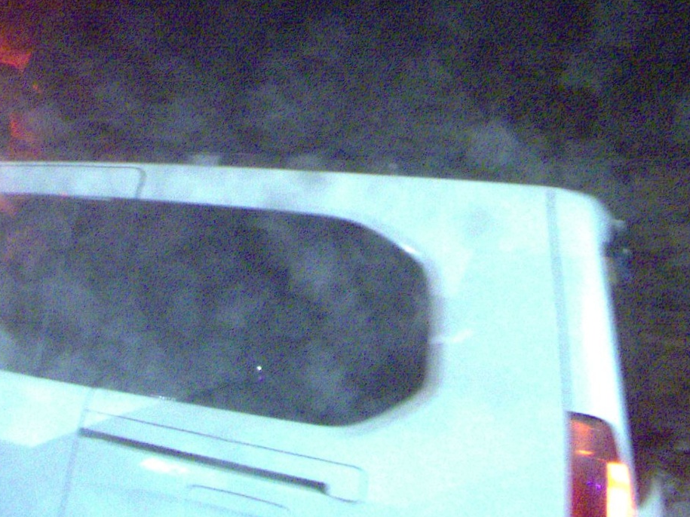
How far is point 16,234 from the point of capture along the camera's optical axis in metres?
2.07

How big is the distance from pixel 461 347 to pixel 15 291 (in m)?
1.33

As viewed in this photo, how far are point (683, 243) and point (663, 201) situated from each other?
0.28 meters

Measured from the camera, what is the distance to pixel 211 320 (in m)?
1.91

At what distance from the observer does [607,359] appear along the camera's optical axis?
1.54 meters

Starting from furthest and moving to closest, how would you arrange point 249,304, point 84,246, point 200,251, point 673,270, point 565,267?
point 673,270, point 84,246, point 200,251, point 249,304, point 565,267

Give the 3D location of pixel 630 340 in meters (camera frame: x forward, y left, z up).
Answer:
(1.53, -0.53, -0.15)

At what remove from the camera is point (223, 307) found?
6.06 feet

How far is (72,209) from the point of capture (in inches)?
80.1

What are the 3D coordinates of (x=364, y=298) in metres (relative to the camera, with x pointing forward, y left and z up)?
(1.66, -0.03, -0.08)

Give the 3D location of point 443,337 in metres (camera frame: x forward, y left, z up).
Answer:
(1.58, -0.19, -0.16)

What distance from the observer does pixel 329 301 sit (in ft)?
5.72

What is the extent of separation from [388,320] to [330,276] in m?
0.18

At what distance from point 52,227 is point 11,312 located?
1.05ft

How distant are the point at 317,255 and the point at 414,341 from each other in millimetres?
328

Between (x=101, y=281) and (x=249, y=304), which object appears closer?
(x=249, y=304)

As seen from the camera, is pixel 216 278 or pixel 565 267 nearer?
pixel 565 267

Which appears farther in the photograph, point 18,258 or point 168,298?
point 18,258

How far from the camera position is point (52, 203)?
208 centimetres

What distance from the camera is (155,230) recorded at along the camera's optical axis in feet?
6.31

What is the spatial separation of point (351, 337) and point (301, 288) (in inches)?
6.5

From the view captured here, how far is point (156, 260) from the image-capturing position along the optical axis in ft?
6.04

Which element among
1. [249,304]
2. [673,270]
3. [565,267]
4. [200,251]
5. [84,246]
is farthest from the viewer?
[673,270]
